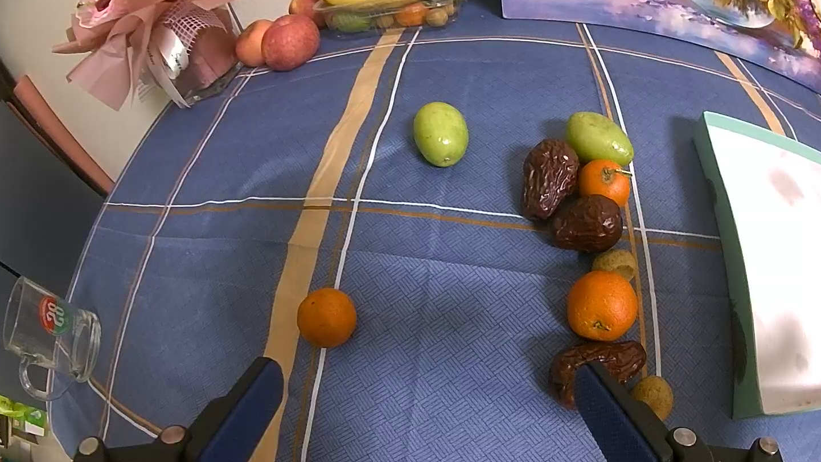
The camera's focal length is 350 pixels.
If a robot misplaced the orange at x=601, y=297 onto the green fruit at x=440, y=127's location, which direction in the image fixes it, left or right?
Right.
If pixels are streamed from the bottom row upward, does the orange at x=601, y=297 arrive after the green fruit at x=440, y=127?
No.
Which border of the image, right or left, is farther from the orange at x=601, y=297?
Left.
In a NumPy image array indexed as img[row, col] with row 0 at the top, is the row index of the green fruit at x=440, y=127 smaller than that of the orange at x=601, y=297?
Yes.
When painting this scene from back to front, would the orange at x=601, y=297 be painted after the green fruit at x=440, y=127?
Yes.
